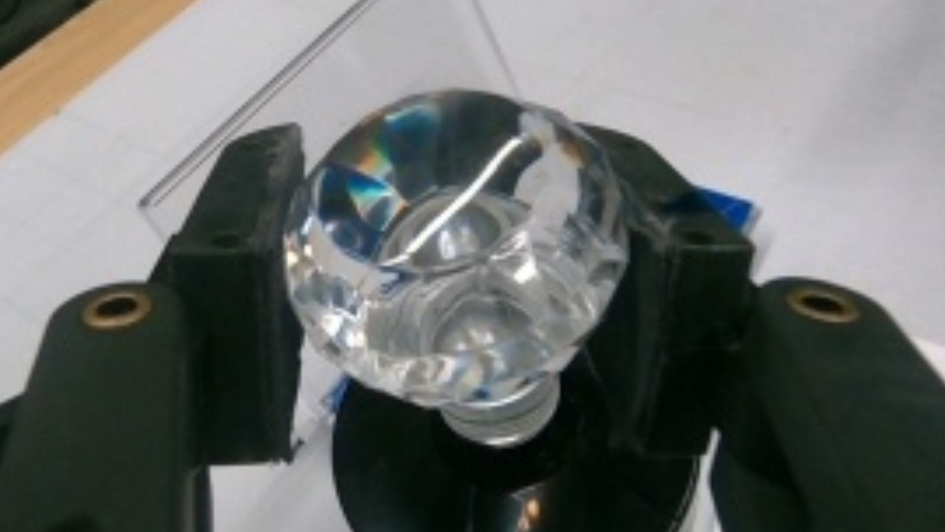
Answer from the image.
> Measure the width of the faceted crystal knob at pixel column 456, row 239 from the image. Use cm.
3.9 cm
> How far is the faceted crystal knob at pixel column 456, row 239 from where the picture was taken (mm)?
90 mm
